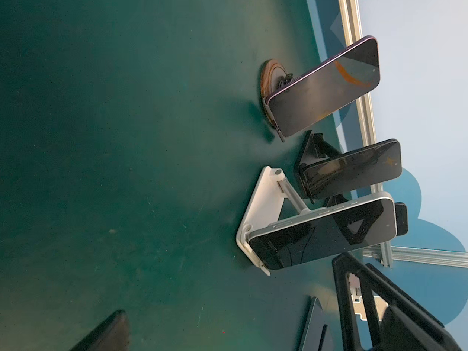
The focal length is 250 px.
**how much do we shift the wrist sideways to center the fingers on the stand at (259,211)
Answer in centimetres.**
right by 0.4 cm

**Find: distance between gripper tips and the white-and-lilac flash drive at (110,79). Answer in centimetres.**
not visible

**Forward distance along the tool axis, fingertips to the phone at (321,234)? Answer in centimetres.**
13.3 cm

